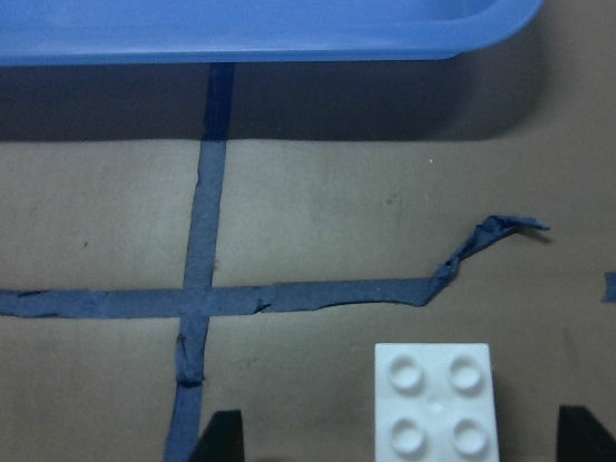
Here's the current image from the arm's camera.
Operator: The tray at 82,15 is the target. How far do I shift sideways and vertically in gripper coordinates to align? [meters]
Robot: The sideways and vertical offset from the gripper's axis to the tray at 82,15 is 0.14 meters left and 0.15 meters up.
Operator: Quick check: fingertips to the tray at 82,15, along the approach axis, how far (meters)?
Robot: Counting only the direction the gripper points, the tray at 82,15 is ahead of the jaw tips by 0.09 meters.
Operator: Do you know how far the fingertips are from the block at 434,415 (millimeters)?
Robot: From the end effector fingertips to the block at 434,415 it is 25 millimeters.
